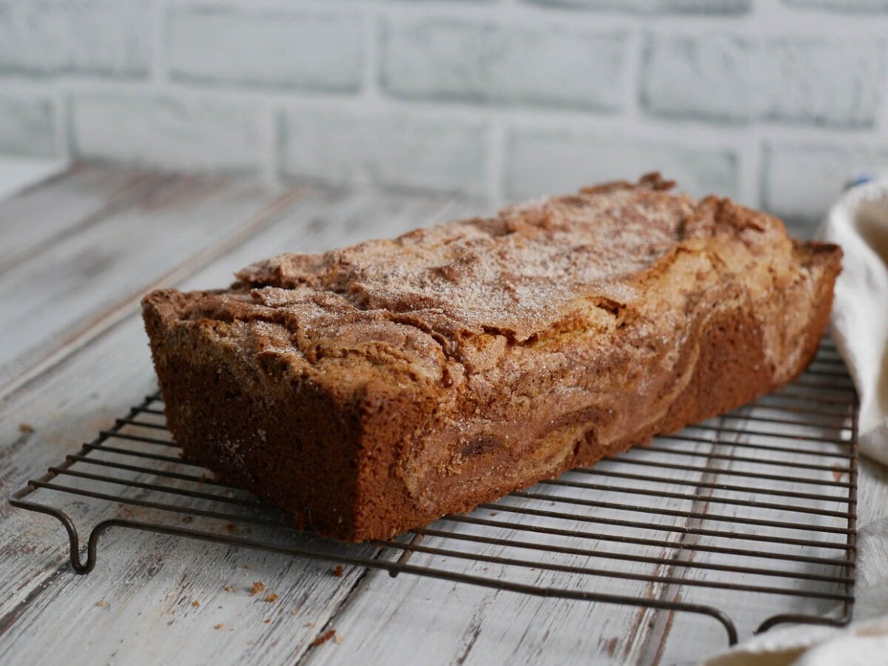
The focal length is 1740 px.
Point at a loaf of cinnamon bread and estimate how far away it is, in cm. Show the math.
Pixel: (484, 350)
Opposite edges: (169, 414), (835, 275)
Span in pixels = sqrt((835 - 169)**2 + (414 - 275)**2) = 680 px
Real span ~ 23.5 cm
Depth = focal length * real span / span in pixels = 1740 * 23.5 / 680 = 60.1 cm
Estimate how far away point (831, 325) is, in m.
0.707
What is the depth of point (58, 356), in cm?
73.3
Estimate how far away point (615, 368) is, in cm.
60.7
